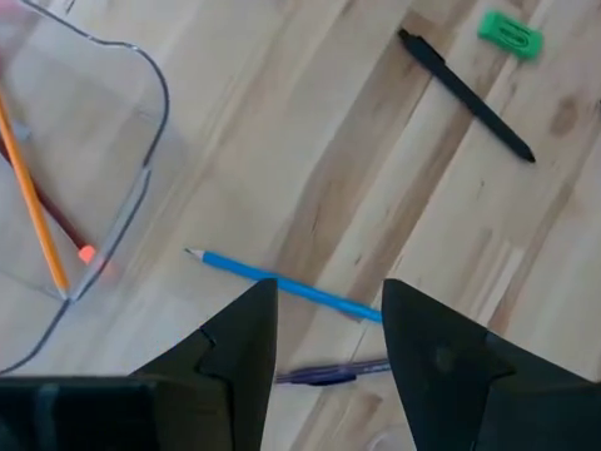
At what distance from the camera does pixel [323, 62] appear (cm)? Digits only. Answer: 31.0
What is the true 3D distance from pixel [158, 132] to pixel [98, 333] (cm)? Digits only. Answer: 15.2
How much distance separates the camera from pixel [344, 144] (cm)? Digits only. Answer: 31.0
